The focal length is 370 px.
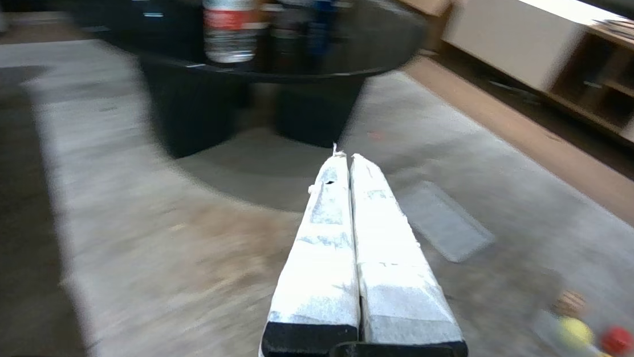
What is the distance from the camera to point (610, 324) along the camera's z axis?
905 mm

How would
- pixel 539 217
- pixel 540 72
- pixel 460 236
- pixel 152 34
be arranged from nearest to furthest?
1. pixel 152 34
2. pixel 460 236
3. pixel 539 217
4. pixel 540 72

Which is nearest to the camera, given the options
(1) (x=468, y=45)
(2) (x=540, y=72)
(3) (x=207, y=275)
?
(3) (x=207, y=275)

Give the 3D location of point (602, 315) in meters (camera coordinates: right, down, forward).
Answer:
(0.717, 0.343, 0.920)

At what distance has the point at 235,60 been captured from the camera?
68.2 centimetres

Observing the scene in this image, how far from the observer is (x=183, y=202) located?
3.227 feet

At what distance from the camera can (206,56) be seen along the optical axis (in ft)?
2.277

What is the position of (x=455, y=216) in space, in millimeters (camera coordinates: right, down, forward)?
(417, 117, 1114)

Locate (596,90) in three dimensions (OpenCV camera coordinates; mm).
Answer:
(1151, -363, 1530)

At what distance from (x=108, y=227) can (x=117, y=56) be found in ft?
3.047

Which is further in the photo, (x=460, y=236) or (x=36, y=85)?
(x=36, y=85)

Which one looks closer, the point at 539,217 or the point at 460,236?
the point at 460,236

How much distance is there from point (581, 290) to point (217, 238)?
96.7 cm

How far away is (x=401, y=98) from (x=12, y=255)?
1.446 m

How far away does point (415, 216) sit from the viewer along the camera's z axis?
1.084m

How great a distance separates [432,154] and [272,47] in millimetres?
793

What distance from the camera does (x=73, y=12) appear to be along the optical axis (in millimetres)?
747

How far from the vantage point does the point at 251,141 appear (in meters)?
1.229

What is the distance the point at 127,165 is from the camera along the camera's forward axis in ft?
3.458

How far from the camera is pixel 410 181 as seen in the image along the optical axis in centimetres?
121.0

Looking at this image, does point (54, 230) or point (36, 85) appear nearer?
point (54, 230)

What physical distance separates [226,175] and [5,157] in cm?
59.9

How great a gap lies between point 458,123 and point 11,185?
153.3 centimetres
